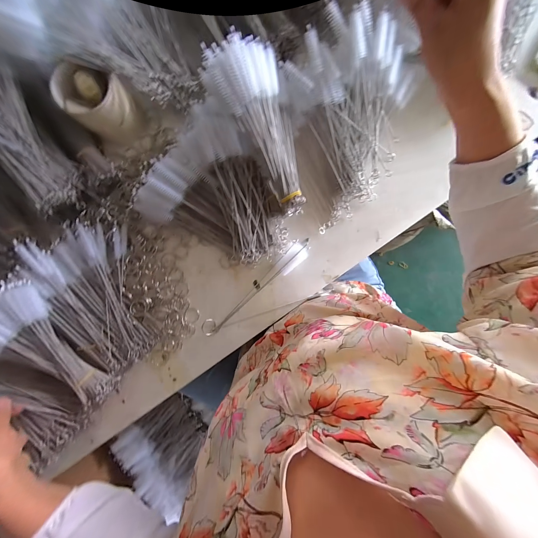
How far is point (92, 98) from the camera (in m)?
0.29
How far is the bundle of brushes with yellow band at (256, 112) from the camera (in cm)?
32.0
